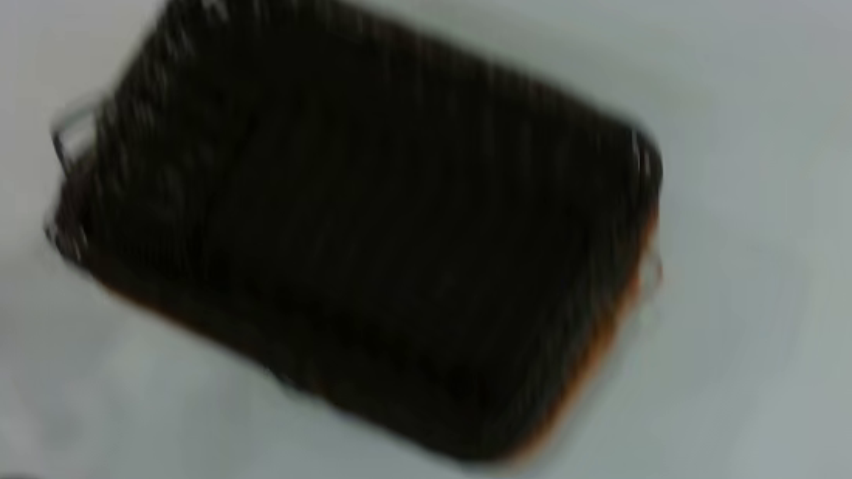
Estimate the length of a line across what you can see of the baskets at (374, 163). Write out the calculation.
True span ~ 21.9 cm
Endpoints: (276, 378), (433, 35)
Apparent span = sqrt((433 - 276)**2 + (378 - 35)**2) = 377 px
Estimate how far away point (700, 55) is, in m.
0.640
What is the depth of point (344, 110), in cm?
62.5
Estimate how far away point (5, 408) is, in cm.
67.7
